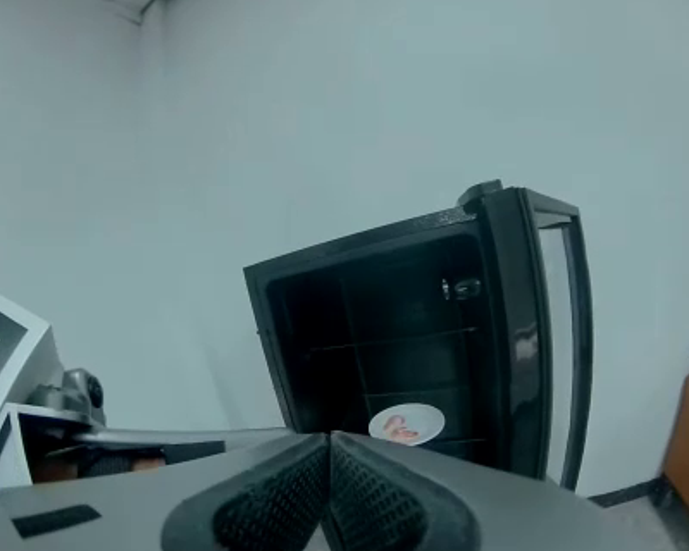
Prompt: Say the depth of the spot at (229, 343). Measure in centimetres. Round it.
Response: Roughly 86 centimetres.

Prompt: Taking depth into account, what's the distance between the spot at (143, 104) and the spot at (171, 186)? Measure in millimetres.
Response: Roughly 512 millimetres.

